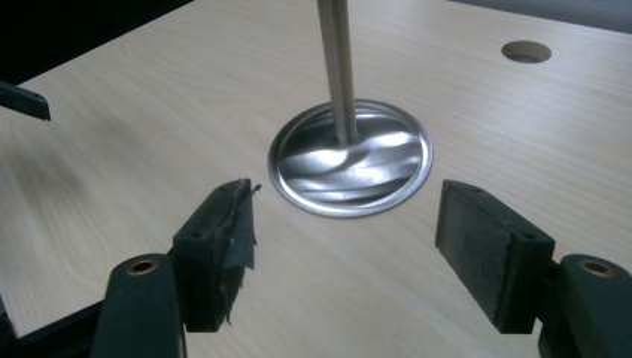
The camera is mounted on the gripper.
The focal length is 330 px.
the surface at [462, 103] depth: 12.6 inches
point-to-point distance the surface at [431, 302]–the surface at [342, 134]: 6.0 inches
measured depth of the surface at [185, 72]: 17.1 inches
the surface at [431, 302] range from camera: 8.0 inches
